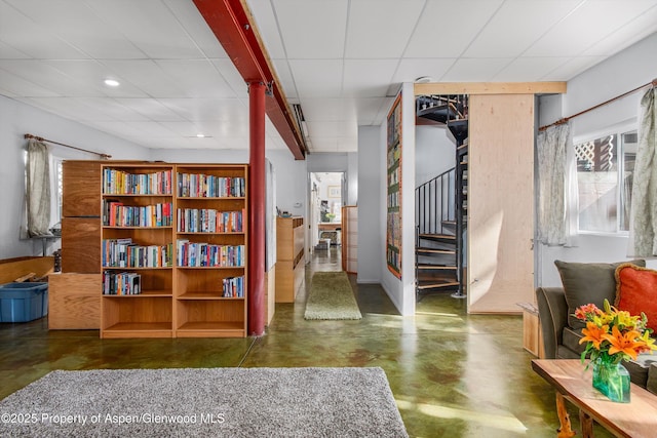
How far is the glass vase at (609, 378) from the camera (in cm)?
154.4
